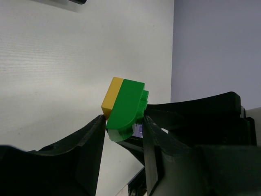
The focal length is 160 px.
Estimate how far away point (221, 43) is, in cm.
60.0
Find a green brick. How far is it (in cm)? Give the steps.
Pixel: (127, 107)
Endpoints: (117, 141), (139, 82)
Span in pixels = √((139 - 117)² + (141 - 82)²) = 63 px
Real span ≈ 5.5 cm
Distance = focal length · real span / span in pixels = 160 · 5.5 / 63 = 14.0 cm
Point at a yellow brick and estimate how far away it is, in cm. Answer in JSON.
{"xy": [111, 96], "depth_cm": 13.2}
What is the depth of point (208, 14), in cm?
60.4
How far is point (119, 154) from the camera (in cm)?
42.5
